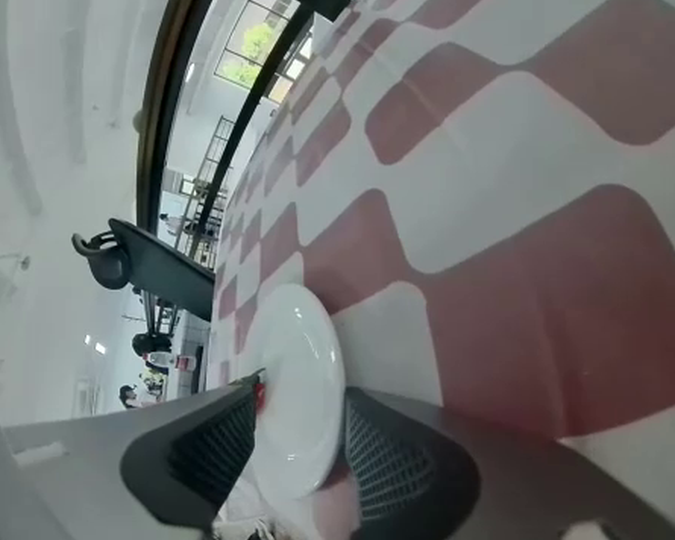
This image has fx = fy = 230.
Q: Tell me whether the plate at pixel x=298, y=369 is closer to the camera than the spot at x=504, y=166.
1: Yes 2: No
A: 2
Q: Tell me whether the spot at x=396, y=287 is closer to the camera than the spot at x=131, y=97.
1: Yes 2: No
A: 1
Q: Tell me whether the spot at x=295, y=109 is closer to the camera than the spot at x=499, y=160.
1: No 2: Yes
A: 1
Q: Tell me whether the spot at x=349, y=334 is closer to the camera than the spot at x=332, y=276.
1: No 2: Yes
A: 2
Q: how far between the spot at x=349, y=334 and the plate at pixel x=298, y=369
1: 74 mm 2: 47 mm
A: 2
